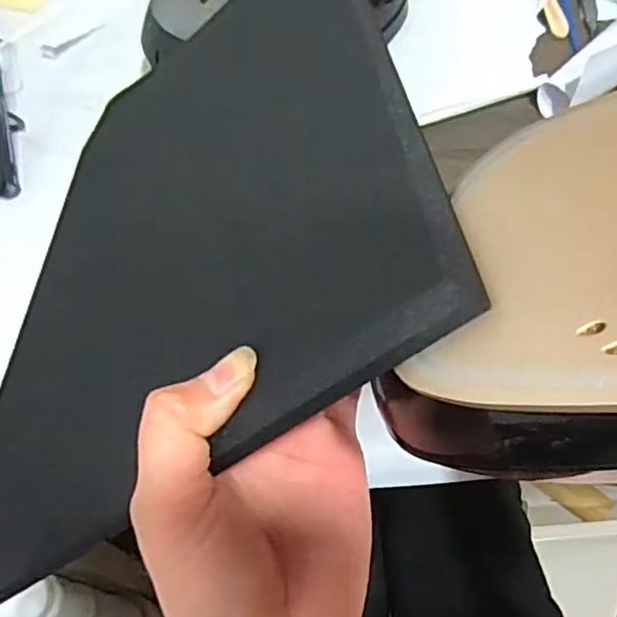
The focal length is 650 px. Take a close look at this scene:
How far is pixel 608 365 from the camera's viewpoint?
0.445 ft

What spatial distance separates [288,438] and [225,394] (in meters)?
0.052

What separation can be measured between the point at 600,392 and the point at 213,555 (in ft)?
0.389

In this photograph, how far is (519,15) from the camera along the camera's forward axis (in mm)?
748

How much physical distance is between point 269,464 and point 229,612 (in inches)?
2.36

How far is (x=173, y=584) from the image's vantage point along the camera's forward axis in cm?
18.9

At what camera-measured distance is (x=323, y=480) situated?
234 mm

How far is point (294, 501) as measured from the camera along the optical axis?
0.745ft

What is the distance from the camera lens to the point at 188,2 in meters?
0.684

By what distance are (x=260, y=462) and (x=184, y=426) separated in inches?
2.05

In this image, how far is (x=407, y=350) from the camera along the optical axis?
180mm

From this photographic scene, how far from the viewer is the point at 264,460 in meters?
0.236

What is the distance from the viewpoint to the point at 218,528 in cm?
18.7

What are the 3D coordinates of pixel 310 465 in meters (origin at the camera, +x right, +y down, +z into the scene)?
(0.001, 0.060, 0.237)

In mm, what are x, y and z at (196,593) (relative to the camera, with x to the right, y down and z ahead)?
(-33, 86, 188)

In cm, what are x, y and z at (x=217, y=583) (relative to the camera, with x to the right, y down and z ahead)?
(-2.7, 8.2, 18.6)

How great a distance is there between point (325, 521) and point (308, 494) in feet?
0.039
